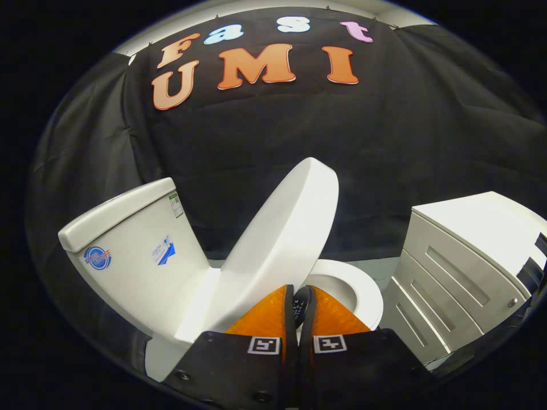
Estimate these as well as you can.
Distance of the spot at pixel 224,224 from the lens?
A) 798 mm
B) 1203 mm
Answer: B
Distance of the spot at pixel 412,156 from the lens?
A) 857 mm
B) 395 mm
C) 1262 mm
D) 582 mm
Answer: A
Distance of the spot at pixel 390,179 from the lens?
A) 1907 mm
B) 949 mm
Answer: B
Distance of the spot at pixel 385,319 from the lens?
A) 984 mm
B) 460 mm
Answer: B
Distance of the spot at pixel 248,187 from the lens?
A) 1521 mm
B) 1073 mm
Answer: B
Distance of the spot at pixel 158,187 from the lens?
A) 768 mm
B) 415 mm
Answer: B
